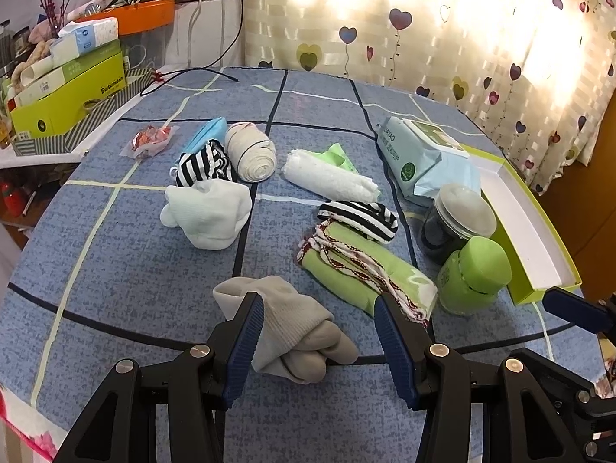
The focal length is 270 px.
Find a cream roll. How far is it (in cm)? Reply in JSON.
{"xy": [251, 152], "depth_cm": 25.8}
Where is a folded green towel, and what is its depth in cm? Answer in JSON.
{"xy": [362, 272], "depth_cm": 19.4}
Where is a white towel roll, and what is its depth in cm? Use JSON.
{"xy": [329, 176], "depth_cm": 25.5}
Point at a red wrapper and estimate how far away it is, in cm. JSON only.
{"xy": [150, 139], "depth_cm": 27.5}
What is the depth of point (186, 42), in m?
0.567
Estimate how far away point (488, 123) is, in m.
0.768
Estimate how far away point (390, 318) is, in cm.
9.9
